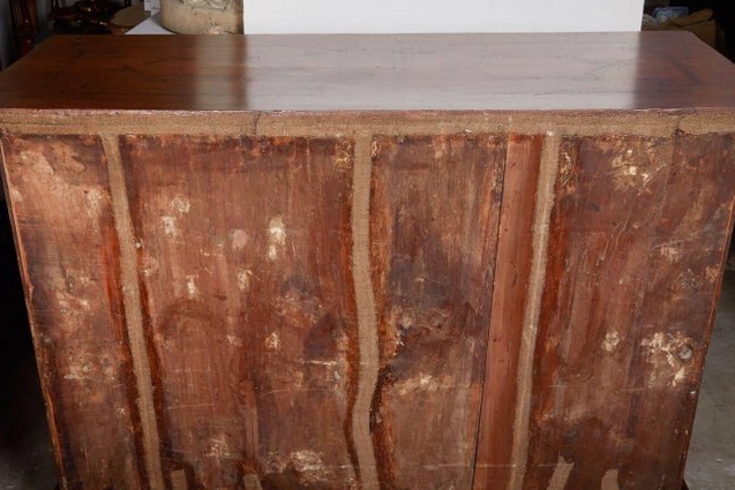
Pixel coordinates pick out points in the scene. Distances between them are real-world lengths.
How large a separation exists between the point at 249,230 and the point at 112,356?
0.41m

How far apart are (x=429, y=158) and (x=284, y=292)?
39cm

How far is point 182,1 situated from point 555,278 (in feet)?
4.62

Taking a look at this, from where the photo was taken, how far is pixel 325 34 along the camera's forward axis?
219 centimetres

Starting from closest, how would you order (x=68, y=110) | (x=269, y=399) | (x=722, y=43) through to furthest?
(x=68, y=110) < (x=269, y=399) < (x=722, y=43)

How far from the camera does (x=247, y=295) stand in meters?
1.75

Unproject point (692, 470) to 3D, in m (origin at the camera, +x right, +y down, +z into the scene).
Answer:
(0.84, 0.58, 2.30)

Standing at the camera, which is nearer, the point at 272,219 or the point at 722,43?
the point at 272,219

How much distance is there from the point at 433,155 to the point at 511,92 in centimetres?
21

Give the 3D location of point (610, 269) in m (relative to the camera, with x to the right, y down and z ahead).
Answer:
(0.47, 0.05, 1.73)

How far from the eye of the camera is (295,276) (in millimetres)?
1733

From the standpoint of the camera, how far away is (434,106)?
1.59m

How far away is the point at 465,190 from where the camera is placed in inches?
65.0

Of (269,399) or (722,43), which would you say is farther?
(722,43)

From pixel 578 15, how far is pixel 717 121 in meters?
0.71

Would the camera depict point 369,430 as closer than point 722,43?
Yes

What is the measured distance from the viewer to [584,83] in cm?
174

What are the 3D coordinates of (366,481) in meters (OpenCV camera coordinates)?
(0.00, 0.52, 1.98)

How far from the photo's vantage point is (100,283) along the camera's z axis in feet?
5.67

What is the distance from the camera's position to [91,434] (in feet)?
6.21

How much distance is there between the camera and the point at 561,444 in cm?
192

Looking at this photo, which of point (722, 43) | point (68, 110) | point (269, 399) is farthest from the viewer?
point (722, 43)

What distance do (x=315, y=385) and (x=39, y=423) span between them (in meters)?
1.02
